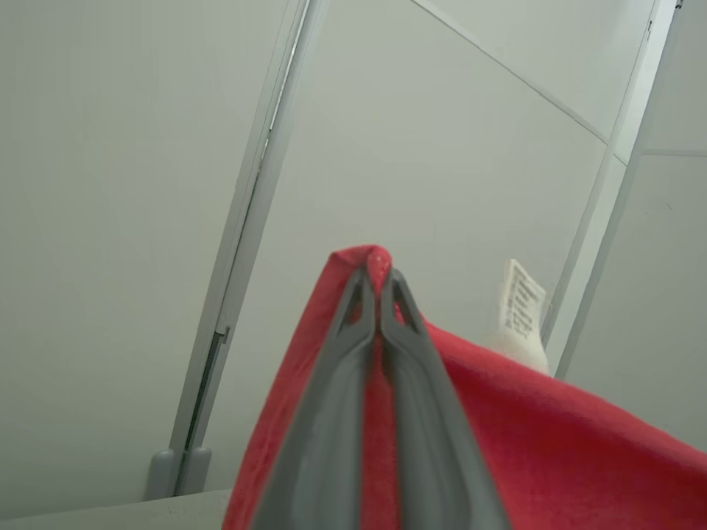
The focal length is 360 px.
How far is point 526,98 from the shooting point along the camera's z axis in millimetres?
881

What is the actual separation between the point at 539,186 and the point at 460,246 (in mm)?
313

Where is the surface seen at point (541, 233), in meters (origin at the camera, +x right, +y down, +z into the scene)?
(0.561, -0.093, 1.022)

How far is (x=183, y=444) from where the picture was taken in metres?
0.74

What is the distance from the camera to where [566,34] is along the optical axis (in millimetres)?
886

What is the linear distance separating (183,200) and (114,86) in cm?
19.4

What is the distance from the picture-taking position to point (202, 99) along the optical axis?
0.61 m

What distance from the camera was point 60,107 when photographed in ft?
1.75

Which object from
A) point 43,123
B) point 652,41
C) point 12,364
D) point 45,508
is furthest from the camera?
point 652,41

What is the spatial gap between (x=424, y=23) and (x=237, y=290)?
67.4cm

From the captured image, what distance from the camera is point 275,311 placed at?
0.75 metres

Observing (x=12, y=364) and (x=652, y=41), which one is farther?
(x=652, y=41)

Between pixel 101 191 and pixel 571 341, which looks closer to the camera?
pixel 101 191

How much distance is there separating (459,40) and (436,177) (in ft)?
1.02

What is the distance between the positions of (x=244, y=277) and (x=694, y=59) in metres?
1.37

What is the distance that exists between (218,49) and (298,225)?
330 mm

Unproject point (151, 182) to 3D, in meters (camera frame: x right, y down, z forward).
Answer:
(-0.330, -0.136, 0.608)

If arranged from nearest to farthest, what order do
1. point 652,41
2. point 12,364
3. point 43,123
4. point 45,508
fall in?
point 43,123 → point 12,364 → point 45,508 → point 652,41

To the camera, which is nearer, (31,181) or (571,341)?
(31,181)

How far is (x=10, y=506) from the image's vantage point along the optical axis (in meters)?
0.62

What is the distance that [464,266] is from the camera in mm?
933

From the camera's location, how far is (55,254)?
0.57m

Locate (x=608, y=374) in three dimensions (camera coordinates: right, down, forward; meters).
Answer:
(0.736, 0.318, 0.971)
